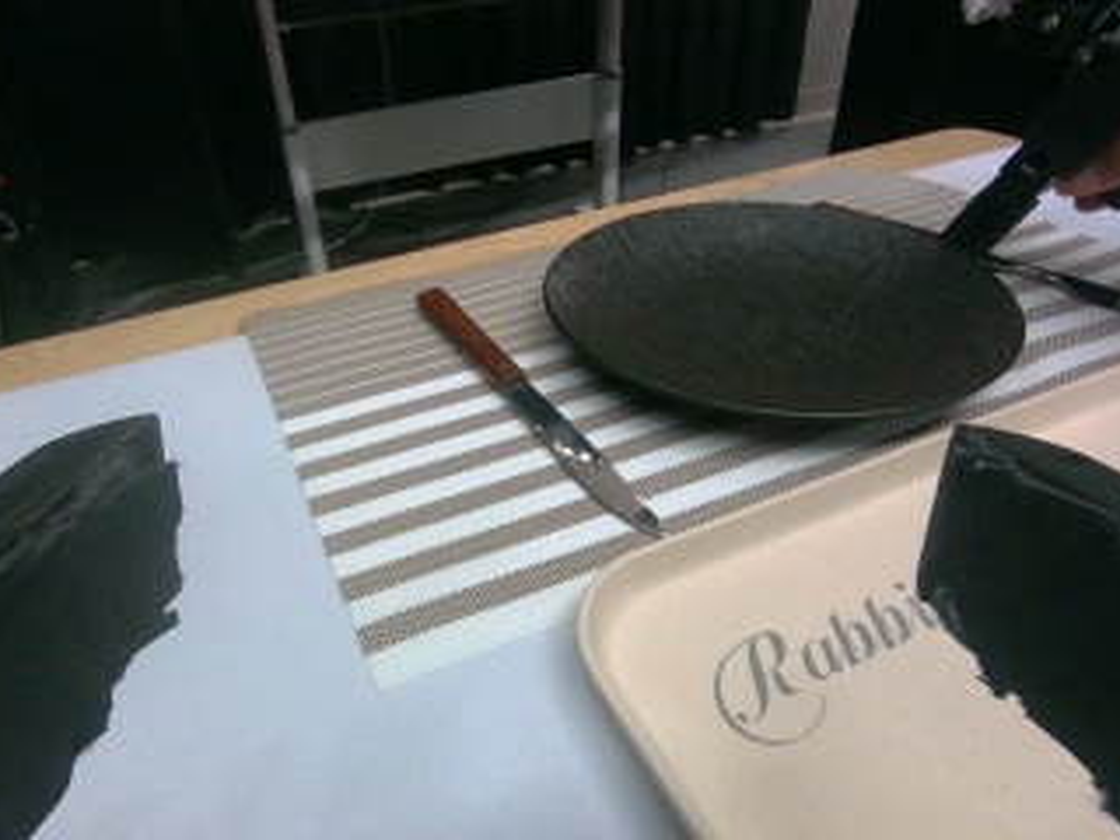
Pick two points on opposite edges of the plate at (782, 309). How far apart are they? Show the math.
Physical size ≈ 20.3 cm
Opposite edges: (547, 311), (1020, 311)
Size in the image = 1020 - 547 = 473 px
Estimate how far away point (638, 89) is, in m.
2.287
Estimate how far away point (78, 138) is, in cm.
160.2
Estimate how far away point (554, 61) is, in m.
2.094
